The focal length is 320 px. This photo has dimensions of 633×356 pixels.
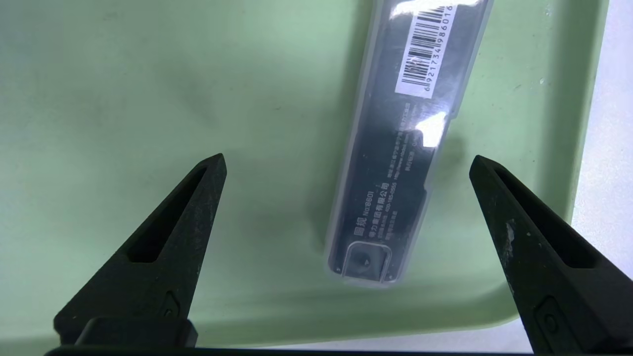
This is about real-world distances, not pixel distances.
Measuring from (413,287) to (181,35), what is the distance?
15.0cm

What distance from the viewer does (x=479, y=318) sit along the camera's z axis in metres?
0.16

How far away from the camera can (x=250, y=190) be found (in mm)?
142

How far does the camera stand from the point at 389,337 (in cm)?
15.6

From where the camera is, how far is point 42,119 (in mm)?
134

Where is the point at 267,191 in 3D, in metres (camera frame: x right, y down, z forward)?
(-0.023, 0.005, 0.142)

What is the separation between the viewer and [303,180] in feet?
0.46

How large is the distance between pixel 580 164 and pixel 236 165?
145mm

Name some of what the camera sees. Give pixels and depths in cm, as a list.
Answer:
- barcode [426,51]: 10.4 cm

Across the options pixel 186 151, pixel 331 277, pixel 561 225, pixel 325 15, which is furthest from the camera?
pixel 331 277

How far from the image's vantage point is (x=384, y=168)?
0.392 ft

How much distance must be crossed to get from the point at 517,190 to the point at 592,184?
0.234ft

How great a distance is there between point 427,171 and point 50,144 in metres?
0.16

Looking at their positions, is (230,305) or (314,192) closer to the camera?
(314,192)

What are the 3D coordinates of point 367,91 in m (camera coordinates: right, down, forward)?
(0.017, -0.030, 0.111)

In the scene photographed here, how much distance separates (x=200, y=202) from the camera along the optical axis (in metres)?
0.09

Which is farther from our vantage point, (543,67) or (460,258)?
(460,258)

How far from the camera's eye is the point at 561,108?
123mm
